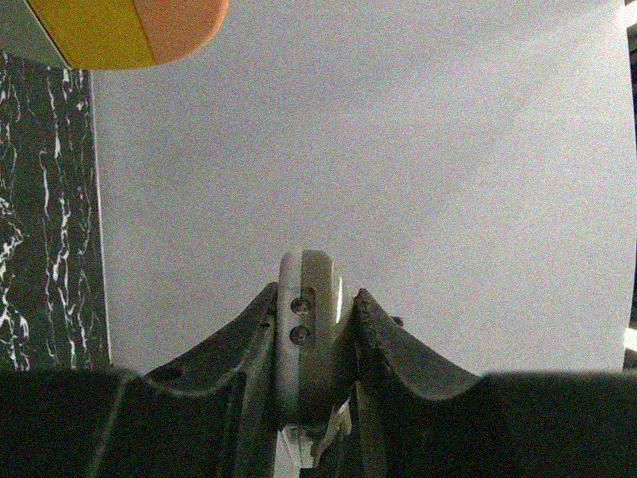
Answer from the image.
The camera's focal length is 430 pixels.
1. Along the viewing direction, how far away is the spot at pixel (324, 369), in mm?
Roughly 107 mm.
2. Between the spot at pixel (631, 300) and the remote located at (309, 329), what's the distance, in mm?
Roughly 937 mm in a straight line.
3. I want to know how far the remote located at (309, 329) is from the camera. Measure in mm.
I'd say 111 mm.
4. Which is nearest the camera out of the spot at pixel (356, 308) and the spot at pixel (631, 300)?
Going with the spot at pixel (356, 308).
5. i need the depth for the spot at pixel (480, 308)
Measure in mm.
Its depth is about 796 mm.
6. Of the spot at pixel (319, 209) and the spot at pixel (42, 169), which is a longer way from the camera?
The spot at pixel (319, 209) is deeper.
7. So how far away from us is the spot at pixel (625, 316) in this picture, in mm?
Close to 818 mm.
